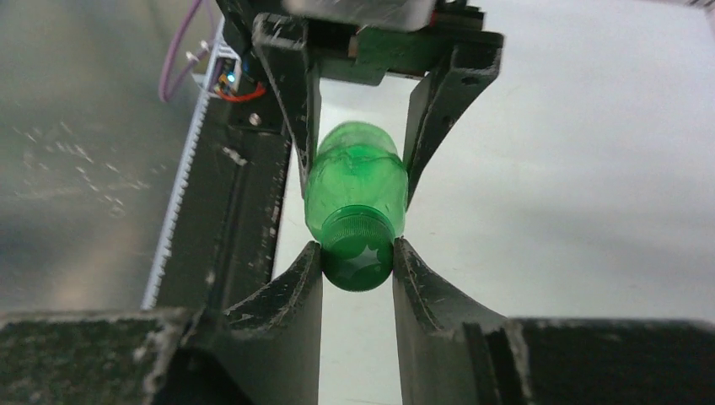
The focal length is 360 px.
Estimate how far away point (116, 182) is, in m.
0.441
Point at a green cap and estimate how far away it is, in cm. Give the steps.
Pixel: (358, 234)
Edges: (357, 206), (357, 290)
Size in pixels = 290 - 206 = 84 px
Actual size ≈ 3.4 cm
Distance = focal length * actual size / size in pixels = 360 * 3.4 / 84 = 14.6 cm
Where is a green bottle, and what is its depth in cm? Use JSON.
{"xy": [356, 190], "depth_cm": 16.2}
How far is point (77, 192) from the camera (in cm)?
43.3
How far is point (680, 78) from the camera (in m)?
0.578
